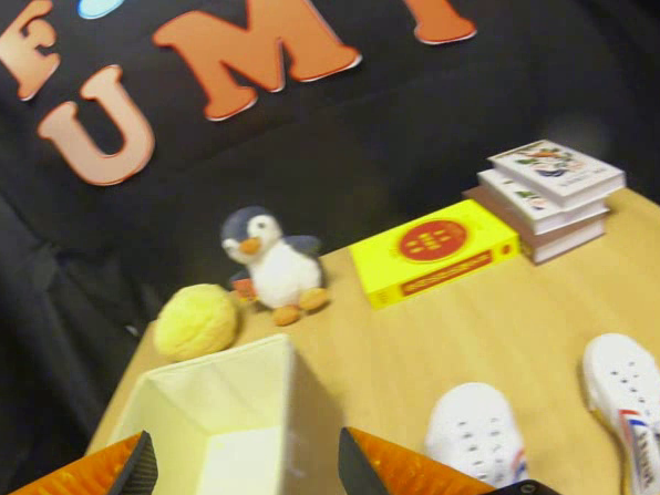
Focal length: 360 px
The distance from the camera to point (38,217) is 81.4 centimeters.
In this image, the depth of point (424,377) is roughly 40.8 centimeters.
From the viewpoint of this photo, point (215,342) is 58.1 centimeters away.
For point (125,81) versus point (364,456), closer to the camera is point (364,456).
